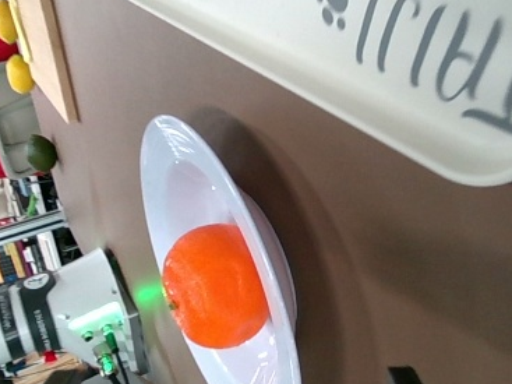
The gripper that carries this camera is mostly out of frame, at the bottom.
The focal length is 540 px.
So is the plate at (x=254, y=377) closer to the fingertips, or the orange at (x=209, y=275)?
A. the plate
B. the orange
B. the orange
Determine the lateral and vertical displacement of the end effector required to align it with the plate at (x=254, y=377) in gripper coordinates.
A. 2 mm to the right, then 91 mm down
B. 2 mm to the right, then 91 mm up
A. 2 mm to the right, then 91 mm down
